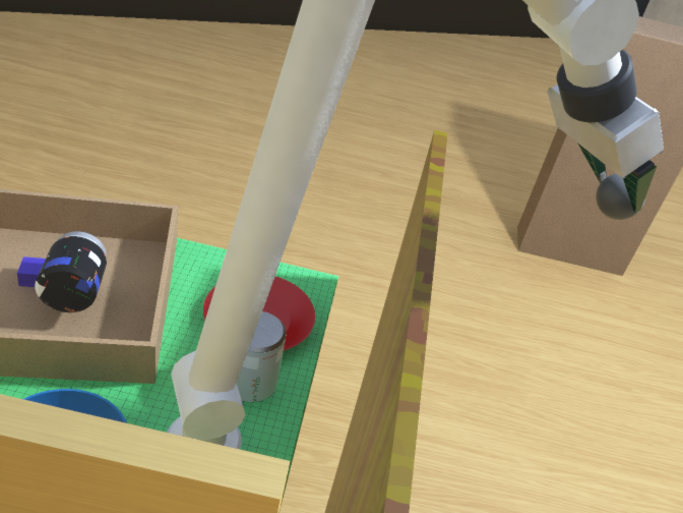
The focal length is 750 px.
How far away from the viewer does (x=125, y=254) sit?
3.967 feet

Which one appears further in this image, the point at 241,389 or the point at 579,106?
the point at 241,389

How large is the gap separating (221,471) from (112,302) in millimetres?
843

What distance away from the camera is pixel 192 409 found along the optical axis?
83.5cm

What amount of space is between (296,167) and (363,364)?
5.252 ft

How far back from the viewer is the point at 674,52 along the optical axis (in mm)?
2217

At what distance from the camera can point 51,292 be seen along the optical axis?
1.032m

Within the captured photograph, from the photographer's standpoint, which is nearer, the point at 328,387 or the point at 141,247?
the point at 141,247

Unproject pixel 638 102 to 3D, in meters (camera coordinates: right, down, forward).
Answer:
(0.301, -0.156, 0.752)

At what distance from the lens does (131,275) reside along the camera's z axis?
46.34 inches

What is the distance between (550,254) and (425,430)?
99.2 cm

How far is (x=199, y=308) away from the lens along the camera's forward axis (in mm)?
1151

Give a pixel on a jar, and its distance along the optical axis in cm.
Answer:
[72,273], 101.8 cm

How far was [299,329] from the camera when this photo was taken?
1.137 meters

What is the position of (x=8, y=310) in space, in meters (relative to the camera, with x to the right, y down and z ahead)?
(-0.470, 0.077, 1.083)

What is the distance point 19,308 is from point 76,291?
11.6 centimetres

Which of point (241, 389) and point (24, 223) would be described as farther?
point (24, 223)

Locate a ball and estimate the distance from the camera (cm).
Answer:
(614, 198), 87.0 cm

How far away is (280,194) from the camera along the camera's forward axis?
0.686 m
